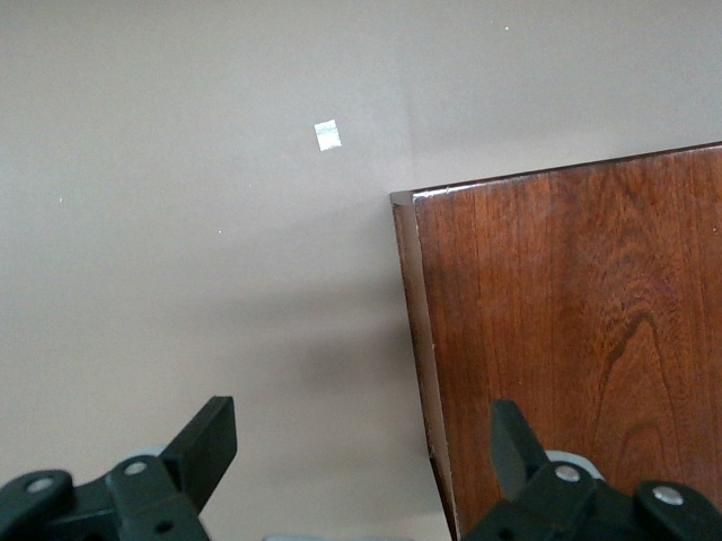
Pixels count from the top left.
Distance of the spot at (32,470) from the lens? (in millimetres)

Approximately 543 mm.

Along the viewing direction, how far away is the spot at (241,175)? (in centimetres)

Approximately 49.2 cm.

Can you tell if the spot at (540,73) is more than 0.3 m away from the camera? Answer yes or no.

Yes.

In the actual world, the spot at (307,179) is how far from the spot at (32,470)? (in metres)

Approximately 0.500 m.

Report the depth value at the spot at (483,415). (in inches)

Approximately 12.8 in.

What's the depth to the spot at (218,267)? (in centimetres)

Approximately 50.9 cm.

